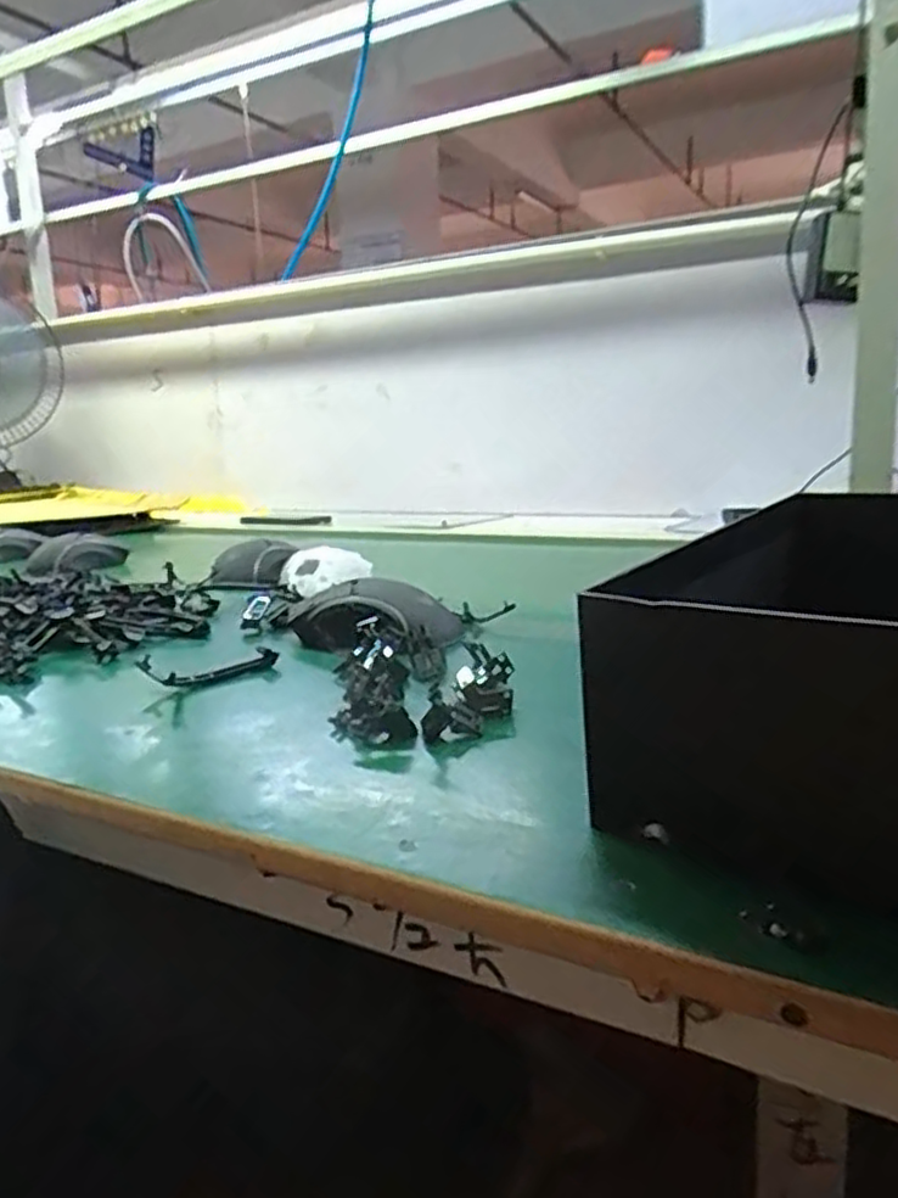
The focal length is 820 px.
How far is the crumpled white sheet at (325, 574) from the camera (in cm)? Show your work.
Endpoints: (279, 583), (360, 554)
Actual size ≈ 7.8 cm
Size in pixels = √((360 − 279)² + (583 − 554)²) = 86 px
Distance from the camera = focal length × actual size ÷ size in pixels = 820 × 7.8 ÷ 86 = 74.4 cm
